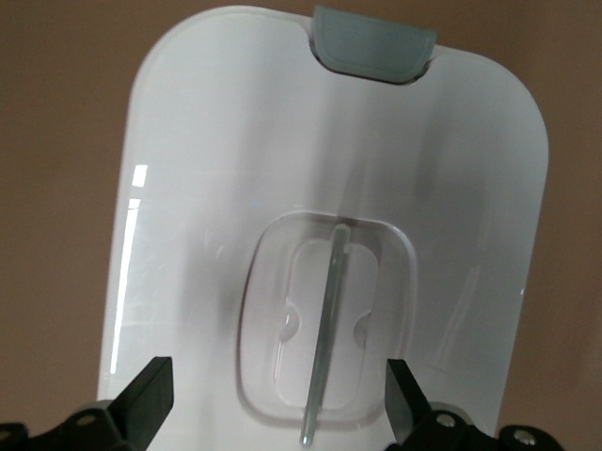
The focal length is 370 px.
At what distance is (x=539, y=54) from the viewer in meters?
0.34

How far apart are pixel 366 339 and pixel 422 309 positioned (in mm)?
37

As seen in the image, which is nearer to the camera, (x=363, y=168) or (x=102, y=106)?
(x=363, y=168)

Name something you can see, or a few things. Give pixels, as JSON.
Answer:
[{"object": "clear recessed handle", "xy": [326, 329]}]

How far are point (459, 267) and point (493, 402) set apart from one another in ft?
0.30

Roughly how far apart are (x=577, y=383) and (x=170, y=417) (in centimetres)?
41.8

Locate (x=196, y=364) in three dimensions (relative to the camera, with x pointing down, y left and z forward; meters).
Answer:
(0.074, 0.059, 0.200)

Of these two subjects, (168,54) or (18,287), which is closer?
(168,54)

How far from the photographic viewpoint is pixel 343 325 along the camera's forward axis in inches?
8.14

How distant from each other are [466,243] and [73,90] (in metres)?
0.34

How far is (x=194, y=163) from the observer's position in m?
0.19

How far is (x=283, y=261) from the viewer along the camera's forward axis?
199 mm

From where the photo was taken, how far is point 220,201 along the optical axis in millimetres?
191

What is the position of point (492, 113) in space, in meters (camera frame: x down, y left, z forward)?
(-0.065, -0.105, 0.201)

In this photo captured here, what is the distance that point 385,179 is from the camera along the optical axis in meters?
0.20

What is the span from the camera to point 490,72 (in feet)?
0.65

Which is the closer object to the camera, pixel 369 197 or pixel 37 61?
pixel 369 197

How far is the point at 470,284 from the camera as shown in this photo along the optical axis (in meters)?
0.21
